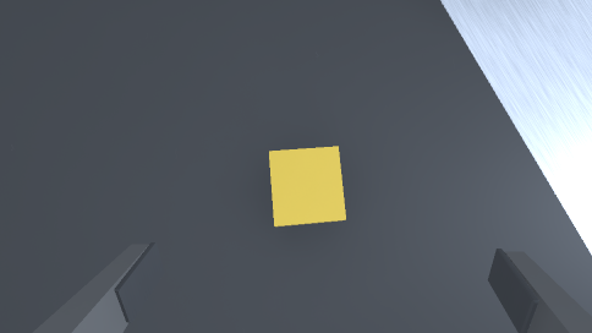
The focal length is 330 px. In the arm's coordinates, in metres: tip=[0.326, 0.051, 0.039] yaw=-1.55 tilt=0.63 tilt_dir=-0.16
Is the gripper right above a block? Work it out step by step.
Block: pixel (306, 186)
Where the gripper would land, going straight down: (310, 251)
Gap right in the picture ≈ -0.003 m
Gap up in the picture ≈ 0.028 m
Picture right, in the arm's axes = (cos(yaw), sin(yaw)) = (cos(-1.55), sin(-1.55)) = (0.021, -1.000)
Picture up, in the arm's axes = (-sin(yaw), cos(yaw)) = (1.000, 0.021)
Move = gap right · picture right + gap up · picture up = -0.003 · (0.021, -1.000) + 0.028 · (1.000, 0.021) = (0.028, 0.004) m
New position = tip + move = (0.326, 0.051) + (0.028, 0.004) = (0.354, 0.055) m
Distance to move = √(0.028² + 0.004²) = 0.028 m
Lined up (within 0.02 m)? 0.028 ≥ 0.02, so no
